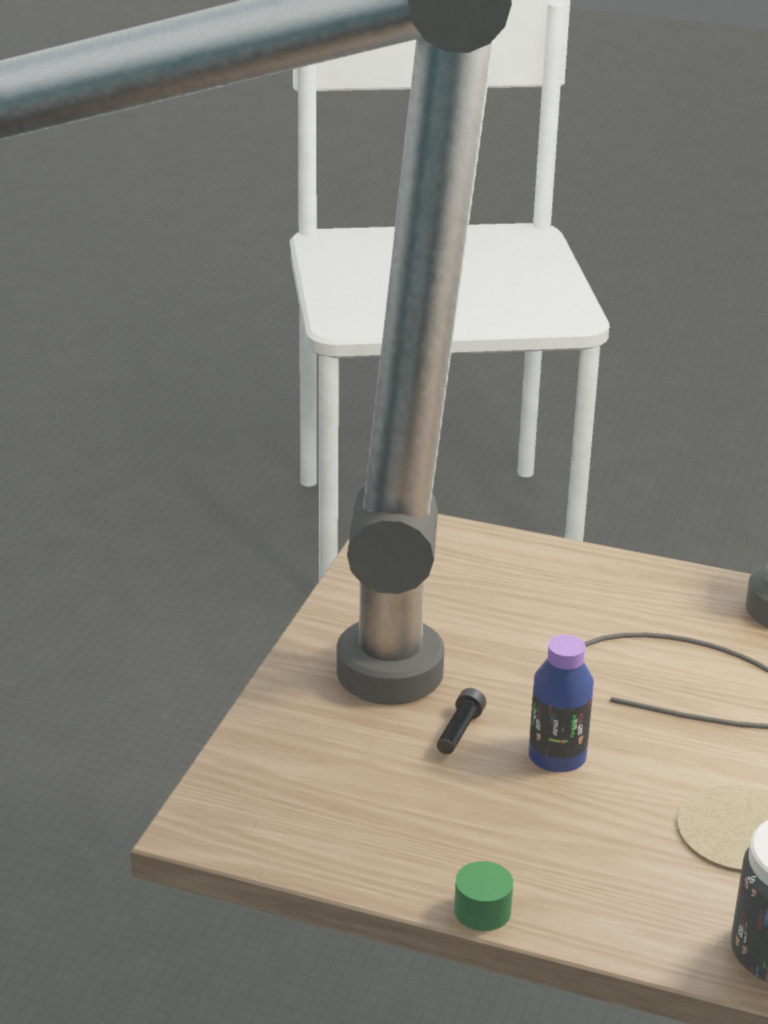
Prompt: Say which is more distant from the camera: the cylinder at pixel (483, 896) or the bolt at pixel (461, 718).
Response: bolt

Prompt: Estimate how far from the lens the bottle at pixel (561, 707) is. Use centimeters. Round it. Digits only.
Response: 147

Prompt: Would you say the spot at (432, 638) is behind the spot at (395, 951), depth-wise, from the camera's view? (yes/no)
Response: no

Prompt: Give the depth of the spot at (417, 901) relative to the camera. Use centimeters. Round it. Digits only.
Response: 137

